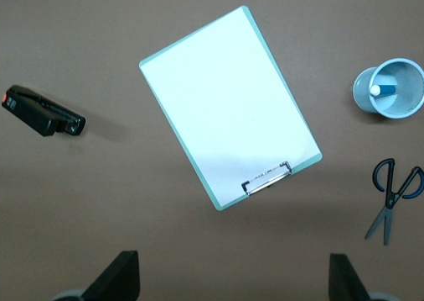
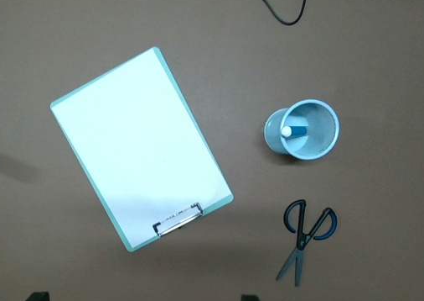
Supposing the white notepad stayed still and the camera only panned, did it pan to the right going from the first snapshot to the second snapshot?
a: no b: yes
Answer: b
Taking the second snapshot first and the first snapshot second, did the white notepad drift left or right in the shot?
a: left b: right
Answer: b
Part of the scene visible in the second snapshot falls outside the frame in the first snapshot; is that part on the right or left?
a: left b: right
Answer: b
